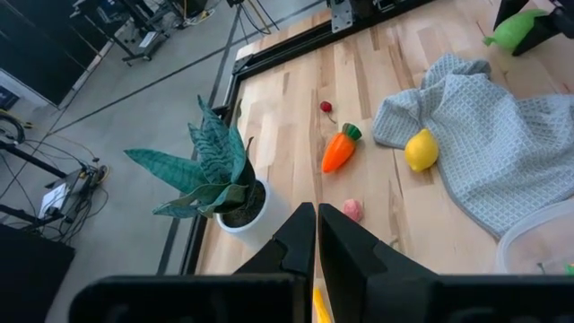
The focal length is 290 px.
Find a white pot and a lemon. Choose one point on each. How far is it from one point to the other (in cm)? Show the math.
White pot: pixel (254, 233), depth ≈ 43.9 cm
Lemon: pixel (421, 148), depth ≈ 39.6 cm
Gap in the image plane ≈ 26.6 cm
Depth gap = 43.9 − 39.6 = 4.3 cm
Total distance = √(gap in the image plane² + depth gap²) = √(26.6² + 4.3²) = 26.9 cm
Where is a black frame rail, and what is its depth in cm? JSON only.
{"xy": [317, 36], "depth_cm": 72.1}
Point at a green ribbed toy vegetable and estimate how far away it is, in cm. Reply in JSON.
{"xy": [511, 31], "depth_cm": 42.7}
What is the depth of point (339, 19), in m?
0.701
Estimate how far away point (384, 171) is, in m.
0.447
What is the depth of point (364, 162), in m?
0.472
